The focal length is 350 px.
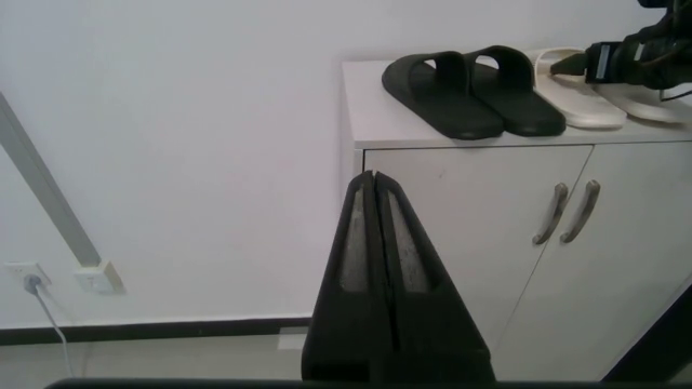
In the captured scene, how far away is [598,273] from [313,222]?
19.30 inches

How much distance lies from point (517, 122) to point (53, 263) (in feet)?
3.03

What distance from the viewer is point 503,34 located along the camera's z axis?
0.55 meters

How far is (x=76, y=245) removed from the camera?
2.351 feet

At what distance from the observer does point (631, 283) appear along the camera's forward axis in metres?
0.50

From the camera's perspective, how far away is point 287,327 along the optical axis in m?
0.93

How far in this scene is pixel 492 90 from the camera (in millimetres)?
403

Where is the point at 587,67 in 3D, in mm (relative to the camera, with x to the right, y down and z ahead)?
(277, -148, 389)

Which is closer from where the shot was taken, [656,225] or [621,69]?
[621,69]

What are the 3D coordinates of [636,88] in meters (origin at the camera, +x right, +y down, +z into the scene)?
(0.342, -0.129, 0.401)

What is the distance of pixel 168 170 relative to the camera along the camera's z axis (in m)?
0.64

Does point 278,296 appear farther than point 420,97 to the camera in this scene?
Yes

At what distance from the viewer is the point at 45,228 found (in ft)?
2.30

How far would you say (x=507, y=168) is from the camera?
36.3 centimetres

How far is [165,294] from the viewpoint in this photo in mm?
837

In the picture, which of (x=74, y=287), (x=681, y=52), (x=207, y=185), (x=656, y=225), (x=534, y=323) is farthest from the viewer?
(x=74, y=287)

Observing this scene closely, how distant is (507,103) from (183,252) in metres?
0.68

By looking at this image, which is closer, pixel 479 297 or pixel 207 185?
pixel 479 297

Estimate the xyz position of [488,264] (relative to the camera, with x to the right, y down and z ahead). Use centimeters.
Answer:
(19.0, 8.4, 45.3)

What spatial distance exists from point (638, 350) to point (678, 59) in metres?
0.52

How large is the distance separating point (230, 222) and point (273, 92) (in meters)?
0.29

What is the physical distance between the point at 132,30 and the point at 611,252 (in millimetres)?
736

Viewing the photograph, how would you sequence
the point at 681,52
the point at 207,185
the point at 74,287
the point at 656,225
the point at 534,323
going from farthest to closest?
the point at 74,287
the point at 207,185
the point at 534,323
the point at 656,225
the point at 681,52
